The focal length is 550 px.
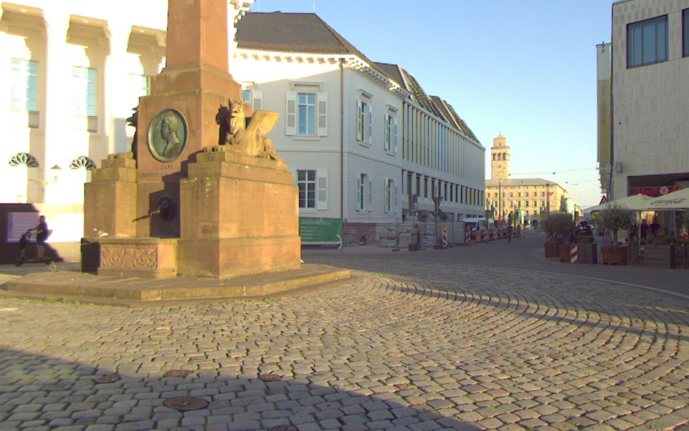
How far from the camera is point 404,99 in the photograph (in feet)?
171

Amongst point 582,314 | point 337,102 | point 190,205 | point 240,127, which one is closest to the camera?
point 582,314

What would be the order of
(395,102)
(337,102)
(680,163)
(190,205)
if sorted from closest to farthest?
(190,205), (680,163), (337,102), (395,102)

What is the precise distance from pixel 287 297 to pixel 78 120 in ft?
96.0

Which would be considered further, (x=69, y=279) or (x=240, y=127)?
(x=240, y=127)

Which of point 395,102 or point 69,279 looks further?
point 395,102

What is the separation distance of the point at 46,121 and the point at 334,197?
59.2 feet

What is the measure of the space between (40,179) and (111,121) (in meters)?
5.53

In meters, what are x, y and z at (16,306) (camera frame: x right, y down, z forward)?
(-4.73, 1.26, 8.21)

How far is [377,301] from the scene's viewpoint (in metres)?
9.22

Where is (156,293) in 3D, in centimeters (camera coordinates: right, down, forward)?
(-298, 119, 892)

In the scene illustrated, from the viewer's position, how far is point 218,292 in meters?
9.12

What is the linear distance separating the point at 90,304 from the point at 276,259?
429 centimetres

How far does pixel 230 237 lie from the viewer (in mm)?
10586

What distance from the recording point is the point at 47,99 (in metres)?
29.2

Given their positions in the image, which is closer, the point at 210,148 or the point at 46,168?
the point at 210,148

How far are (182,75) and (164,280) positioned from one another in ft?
14.7

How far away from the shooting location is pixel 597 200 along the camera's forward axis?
27.1 m

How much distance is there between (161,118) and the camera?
11.5m

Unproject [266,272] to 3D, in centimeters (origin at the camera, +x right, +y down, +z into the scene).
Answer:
(-149, 104, 1055)

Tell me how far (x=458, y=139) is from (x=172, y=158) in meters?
63.6

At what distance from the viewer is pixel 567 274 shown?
47.1 ft

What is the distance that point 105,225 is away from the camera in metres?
11.4
